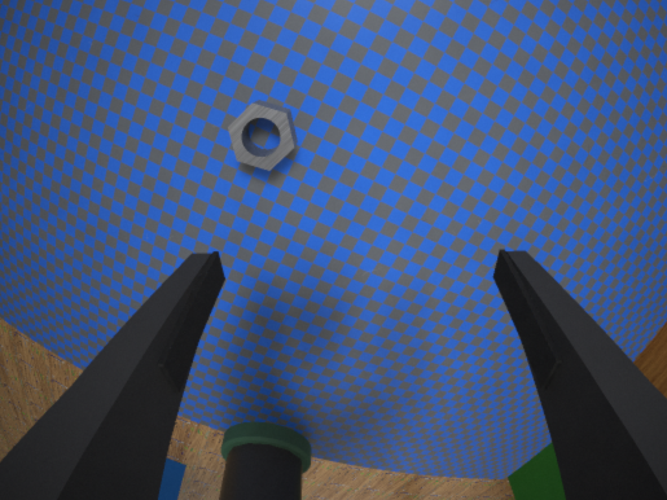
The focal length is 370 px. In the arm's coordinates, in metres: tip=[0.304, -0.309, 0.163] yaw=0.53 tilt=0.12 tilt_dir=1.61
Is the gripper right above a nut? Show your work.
Nut: pixel (250, 148)
Spot straight below the gripper: (347, 158)
Offset right in the image ~ -0.053 m
Offset up in the image ~ 0.010 m
Image right, in the arm's axes = (cos(yaw), sin(yaw)) = (cos(0.53), sin(0.53)) = (0.863, 0.506)
Image up, in the arm's axes = (-sin(yaw), cos(yaw)) = (-0.506, 0.863)
Move = offset right * image right + offset up * image up = -0.053 * (0.863, 0.506) + 0.010 * (-0.506, 0.863) = (-0.051, -0.018) m
Goal = tip + move = (0.304, -0.309) + (-0.051, -0.018) = (0.253, -0.327) m
Length of the move = sqrt((-0.051)**2 + (-0.018)**2) = 0.054 m
Lined up (within 0.02 m)? 0.054 >= 0.02, so no
